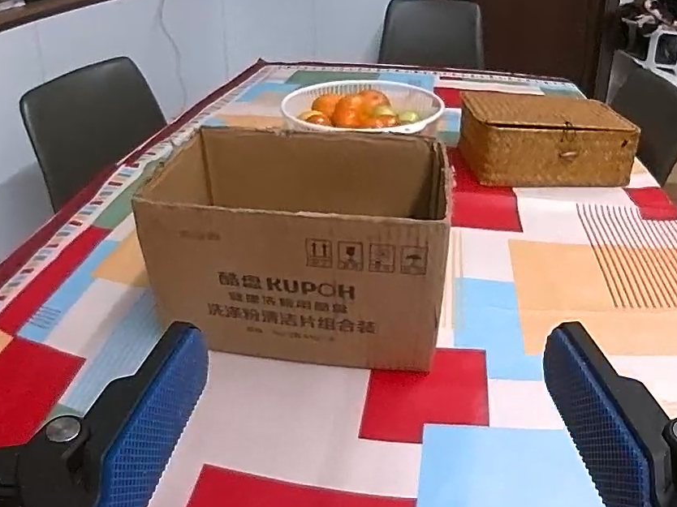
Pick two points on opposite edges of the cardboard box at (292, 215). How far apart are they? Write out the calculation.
Actual size: about 20.6 cm
Edges: (273, 358), (304, 131)
Size in pixels = sqrt((304 - 273)^2 + (358 - 131)^2) = 229 px
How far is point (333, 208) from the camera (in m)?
0.490
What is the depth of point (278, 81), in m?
1.195
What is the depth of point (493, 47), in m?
2.545
